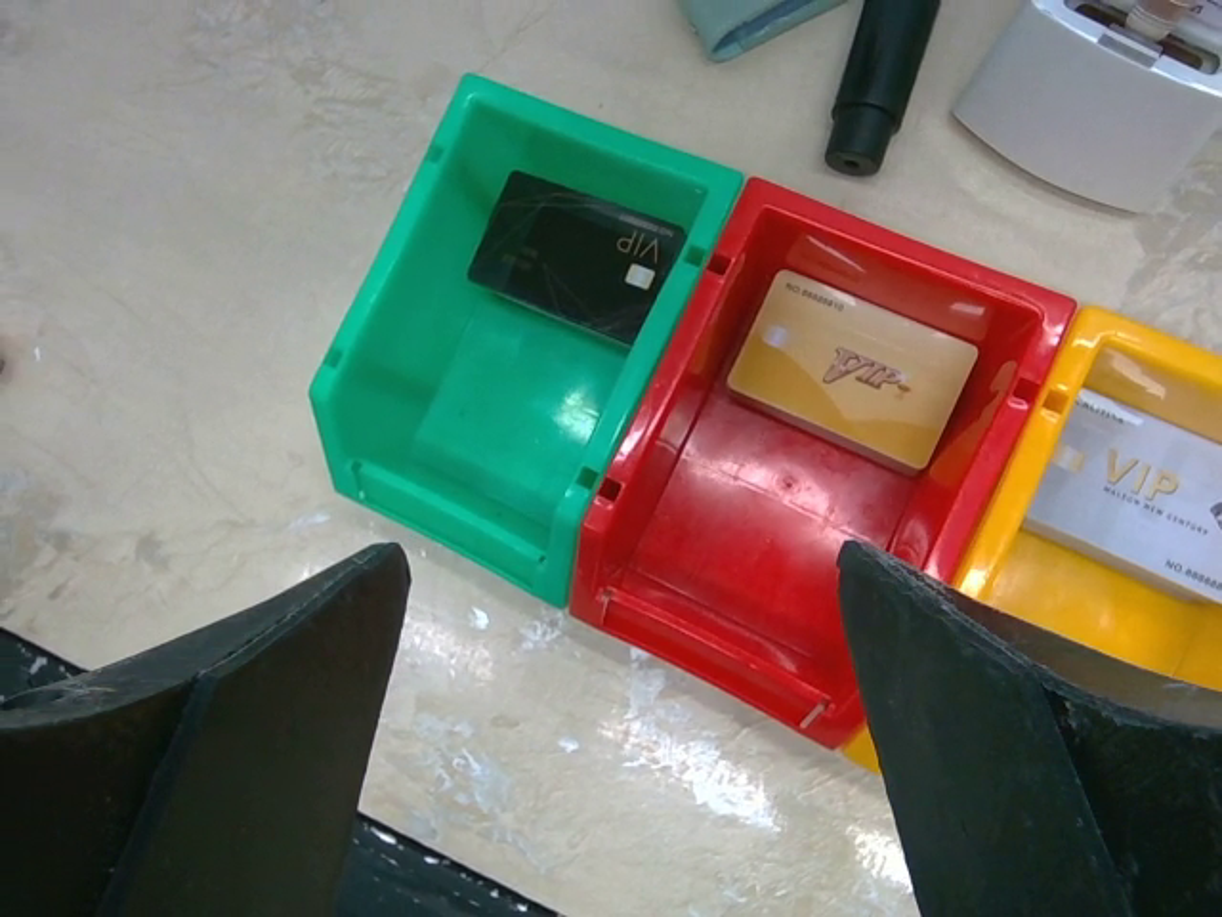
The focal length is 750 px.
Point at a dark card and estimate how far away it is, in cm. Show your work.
Location: (573, 255)
Edges: (552, 316), (598, 198)
Span in pixels = sqrt((598 - 552)**2 + (316 - 198)**2) = 127 px
Actual span ~ 5.4 cm
Depth = focal length * actual span / span in pixels = 750 * 5.4 / 127 = 31.9 cm
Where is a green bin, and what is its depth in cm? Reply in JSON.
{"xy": [392, 392], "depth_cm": 32.8}
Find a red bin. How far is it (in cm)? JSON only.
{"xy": [764, 574], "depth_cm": 32.9}
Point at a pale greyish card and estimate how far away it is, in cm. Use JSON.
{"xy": [1146, 497], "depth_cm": 28.0}
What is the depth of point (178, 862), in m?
0.074
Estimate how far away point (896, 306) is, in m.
0.295
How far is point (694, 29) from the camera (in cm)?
35.7
